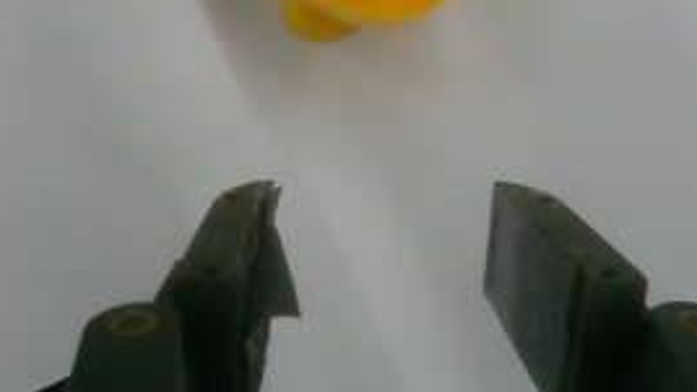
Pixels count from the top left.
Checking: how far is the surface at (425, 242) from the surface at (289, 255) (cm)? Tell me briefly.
The surface at (289, 255) lies at a distance from the surface at (425, 242) of about 4.9 cm.
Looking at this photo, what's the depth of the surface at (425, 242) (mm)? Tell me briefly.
From where the picture was taken, the surface at (425, 242) is about 205 mm away.
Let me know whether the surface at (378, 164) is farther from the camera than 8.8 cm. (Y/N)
Y
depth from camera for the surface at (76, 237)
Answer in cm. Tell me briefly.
From the lens, the surface at (76, 237) is about 19.0 cm away.
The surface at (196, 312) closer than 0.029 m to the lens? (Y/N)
N
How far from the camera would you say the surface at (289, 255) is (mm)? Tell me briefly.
The range from the camera to the surface at (289, 255) is 200 mm.
